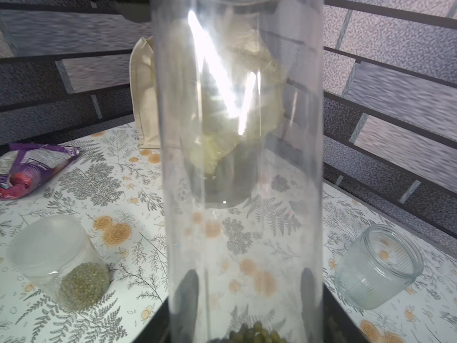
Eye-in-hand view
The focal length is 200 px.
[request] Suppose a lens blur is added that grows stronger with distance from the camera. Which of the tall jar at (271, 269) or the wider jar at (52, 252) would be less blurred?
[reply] The tall jar.
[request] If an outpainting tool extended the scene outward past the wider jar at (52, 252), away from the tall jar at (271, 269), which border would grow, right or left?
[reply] Left.
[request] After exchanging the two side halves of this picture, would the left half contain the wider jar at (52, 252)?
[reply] No.
